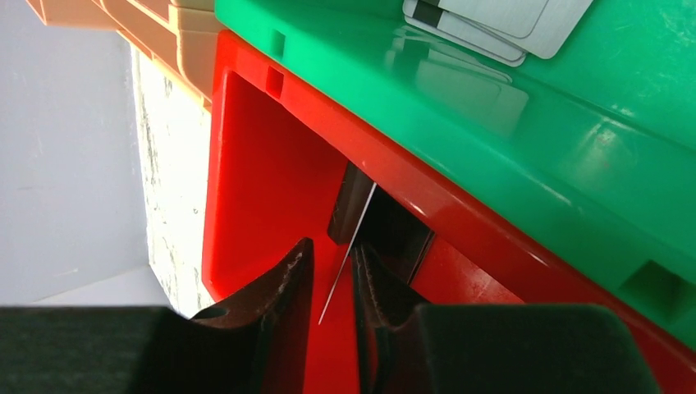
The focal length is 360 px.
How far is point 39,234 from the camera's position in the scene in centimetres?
47.5

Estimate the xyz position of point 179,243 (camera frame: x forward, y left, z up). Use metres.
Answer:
(0.448, 0.218, -0.053)

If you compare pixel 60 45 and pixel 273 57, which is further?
pixel 60 45

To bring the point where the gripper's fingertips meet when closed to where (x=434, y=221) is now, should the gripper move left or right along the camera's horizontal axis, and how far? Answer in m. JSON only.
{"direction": "right", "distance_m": 0.023}

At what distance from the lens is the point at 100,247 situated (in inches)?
21.64

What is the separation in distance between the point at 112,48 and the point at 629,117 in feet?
1.591

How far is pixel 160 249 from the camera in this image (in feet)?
1.710

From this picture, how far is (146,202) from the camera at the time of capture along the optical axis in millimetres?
519

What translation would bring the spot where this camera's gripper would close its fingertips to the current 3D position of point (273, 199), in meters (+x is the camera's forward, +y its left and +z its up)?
(0.005, 0.027, 0.019)

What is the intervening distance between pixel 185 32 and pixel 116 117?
427 mm

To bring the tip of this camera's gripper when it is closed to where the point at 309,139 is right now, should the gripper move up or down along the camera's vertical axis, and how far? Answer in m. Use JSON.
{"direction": "up", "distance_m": 0.044}

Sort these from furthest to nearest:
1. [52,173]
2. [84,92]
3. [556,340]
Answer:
[52,173] → [84,92] → [556,340]

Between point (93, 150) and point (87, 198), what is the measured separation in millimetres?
77

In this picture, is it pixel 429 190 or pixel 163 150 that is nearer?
pixel 429 190

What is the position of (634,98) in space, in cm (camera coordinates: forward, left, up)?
(10.0, -8.1, 2.9)

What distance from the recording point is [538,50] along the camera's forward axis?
11.1cm

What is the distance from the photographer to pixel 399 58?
85 millimetres

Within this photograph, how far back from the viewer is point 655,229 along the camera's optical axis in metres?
0.048

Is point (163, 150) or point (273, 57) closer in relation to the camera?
point (273, 57)

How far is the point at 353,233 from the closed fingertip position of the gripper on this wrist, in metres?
0.034

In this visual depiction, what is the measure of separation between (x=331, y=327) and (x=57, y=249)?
0.514m

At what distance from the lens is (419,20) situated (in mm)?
134

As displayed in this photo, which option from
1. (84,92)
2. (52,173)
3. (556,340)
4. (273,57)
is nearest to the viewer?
(556,340)

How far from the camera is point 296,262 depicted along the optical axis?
0.113 m

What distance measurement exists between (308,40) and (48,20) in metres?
0.290

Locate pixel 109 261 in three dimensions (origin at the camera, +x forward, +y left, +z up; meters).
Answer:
(0.576, 0.397, -0.099)

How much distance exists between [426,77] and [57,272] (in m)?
0.655
